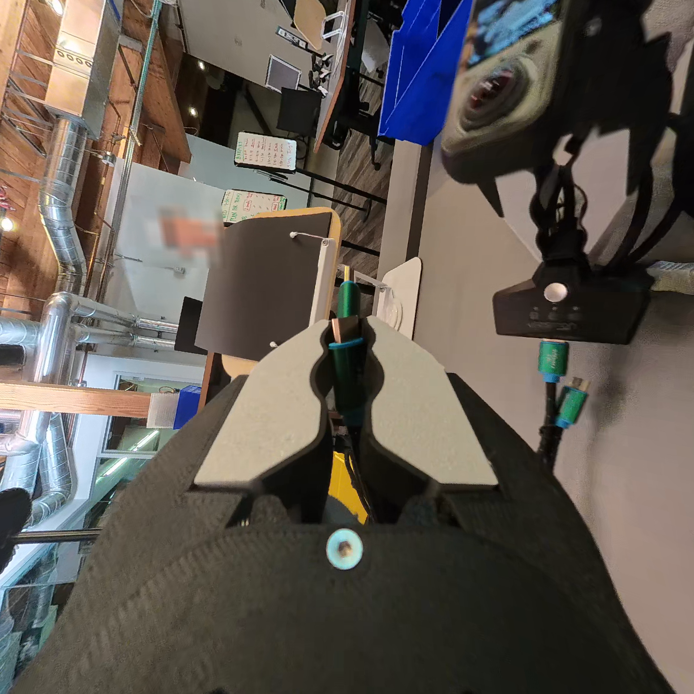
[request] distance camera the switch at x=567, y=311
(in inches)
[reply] 8.7 in
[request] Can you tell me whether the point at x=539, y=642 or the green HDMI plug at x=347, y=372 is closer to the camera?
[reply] the point at x=539, y=642
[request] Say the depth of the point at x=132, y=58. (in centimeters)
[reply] 410.2 cm
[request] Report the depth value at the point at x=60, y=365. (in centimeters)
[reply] 246.7 cm
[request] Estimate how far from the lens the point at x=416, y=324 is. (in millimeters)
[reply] 516 mm
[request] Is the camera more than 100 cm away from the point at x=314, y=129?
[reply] yes
